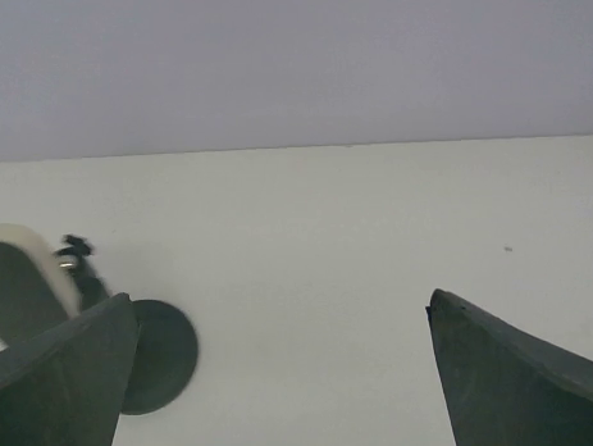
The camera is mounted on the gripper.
**Looking at this photo, would you say the point at column 457, row 189 is nearer to the camera than the point at column 250, row 26?**
nope

**Find the depth of the point at column 347, row 33.**
51.0 cm

**Report the point-to-point distance between the point at column 149, row 310 and the point at column 337, row 8.**
34.8 cm

